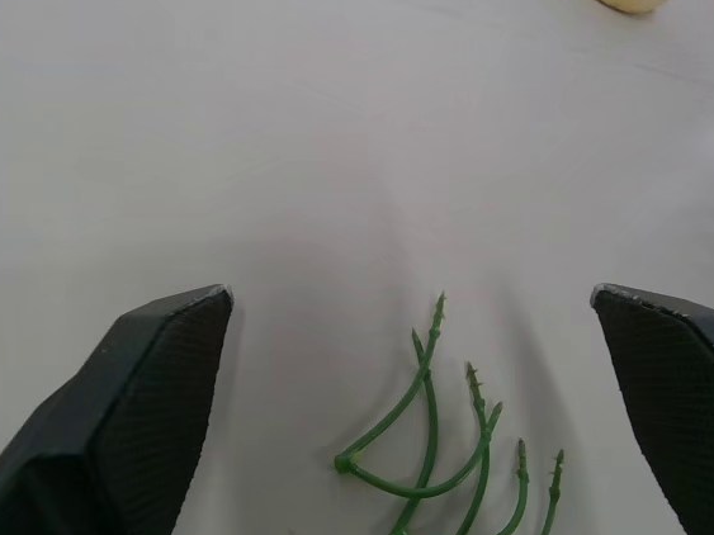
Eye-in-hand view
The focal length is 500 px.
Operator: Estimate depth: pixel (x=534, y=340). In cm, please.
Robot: 14.0cm
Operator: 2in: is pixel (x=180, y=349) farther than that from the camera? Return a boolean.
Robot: True
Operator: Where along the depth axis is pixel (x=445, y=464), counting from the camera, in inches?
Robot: 4.4in
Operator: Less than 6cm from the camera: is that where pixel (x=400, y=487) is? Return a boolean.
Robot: False
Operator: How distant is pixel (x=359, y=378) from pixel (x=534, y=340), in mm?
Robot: 56mm
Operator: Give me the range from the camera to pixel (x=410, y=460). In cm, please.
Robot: 10.9cm
